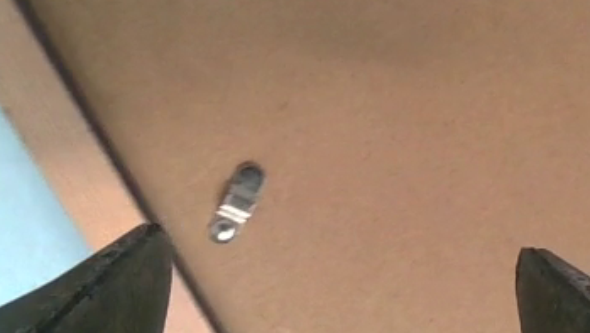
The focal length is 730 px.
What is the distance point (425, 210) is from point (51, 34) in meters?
0.112

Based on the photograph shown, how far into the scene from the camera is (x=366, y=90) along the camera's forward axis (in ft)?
0.657

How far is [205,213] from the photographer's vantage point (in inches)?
7.93

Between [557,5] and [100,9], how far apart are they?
0.408 ft

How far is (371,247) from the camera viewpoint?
21.2 centimetres

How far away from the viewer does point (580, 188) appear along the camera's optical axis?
0.218m

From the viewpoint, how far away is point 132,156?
0.195 metres

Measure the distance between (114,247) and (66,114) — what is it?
0.202ft

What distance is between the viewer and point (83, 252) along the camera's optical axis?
0.199 m

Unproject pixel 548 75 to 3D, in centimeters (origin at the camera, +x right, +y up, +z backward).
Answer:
(7.4, 2.7, -20.8)

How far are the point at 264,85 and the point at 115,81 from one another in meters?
0.038

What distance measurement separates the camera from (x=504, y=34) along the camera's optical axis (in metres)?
0.203

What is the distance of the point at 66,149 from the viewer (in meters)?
0.191

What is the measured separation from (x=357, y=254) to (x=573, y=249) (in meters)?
0.070

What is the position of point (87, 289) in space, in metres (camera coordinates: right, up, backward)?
(-0.032, -0.019, -0.114)

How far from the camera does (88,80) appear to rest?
18.8cm

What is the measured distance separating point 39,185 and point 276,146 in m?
0.062

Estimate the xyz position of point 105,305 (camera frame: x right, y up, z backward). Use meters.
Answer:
(-0.029, -0.021, -0.114)
